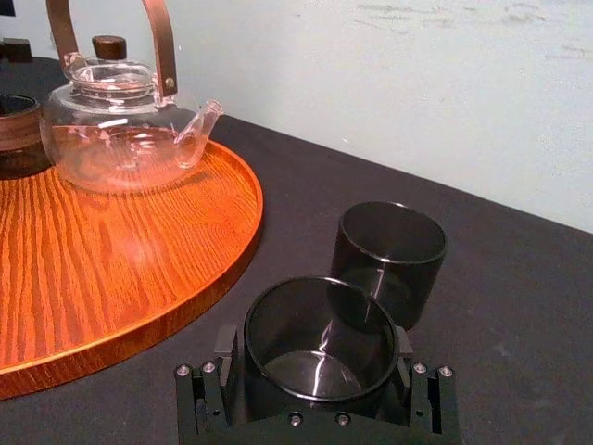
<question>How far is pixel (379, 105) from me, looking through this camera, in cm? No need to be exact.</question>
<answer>roughly 42cm</answer>
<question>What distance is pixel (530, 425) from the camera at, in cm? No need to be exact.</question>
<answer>roughly 18cm</answer>
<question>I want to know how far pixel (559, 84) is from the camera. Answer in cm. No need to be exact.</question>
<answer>roughly 32cm</answer>
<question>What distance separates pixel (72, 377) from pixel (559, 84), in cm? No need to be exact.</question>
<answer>roughly 43cm</answer>
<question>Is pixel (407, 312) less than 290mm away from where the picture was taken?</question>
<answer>yes</answer>
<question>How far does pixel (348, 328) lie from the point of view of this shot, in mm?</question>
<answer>roughly 187mm</answer>
